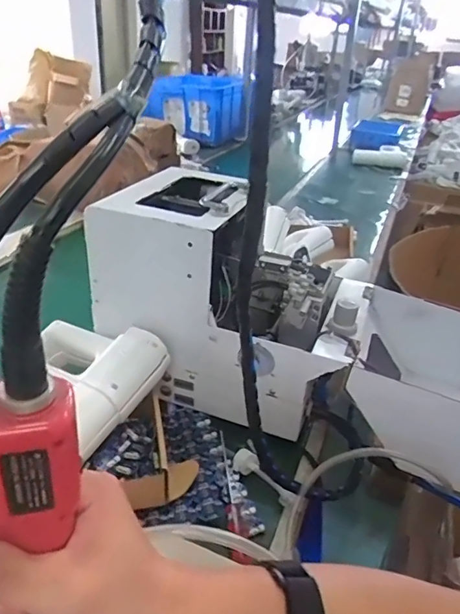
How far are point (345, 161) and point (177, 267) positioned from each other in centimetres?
180.7

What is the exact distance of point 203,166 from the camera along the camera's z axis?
73.53 inches

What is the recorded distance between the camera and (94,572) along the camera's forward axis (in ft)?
0.73

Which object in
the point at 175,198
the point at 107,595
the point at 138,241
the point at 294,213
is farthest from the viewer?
the point at 294,213

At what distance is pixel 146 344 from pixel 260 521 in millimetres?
240

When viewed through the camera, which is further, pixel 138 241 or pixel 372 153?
pixel 372 153

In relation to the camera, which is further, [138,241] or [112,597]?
[138,241]

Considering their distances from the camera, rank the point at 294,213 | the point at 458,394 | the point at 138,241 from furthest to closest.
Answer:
the point at 294,213 → the point at 458,394 → the point at 138,241

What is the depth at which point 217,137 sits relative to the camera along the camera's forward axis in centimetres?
201.9

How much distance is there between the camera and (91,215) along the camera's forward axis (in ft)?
1.91

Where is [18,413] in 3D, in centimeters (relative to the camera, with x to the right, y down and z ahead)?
(-8.1, 4.0, 18.6)

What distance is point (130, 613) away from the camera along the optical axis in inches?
9.28

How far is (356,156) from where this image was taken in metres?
2.22

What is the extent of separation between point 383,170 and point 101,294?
184.6cm

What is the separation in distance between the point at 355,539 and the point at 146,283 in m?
1.16

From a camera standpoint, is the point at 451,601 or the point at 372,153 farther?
the point at 372,153

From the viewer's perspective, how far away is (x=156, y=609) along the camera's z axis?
0.816 feet

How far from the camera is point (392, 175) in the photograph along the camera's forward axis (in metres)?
2.11

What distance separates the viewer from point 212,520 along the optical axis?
0.53 m

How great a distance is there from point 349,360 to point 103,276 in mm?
320

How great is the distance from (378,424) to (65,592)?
0.44m

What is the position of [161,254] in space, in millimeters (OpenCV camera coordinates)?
(-81, -62, 576)

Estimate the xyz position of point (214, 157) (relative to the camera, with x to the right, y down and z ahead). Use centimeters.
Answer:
(-6.1, -59.6, 194.7)
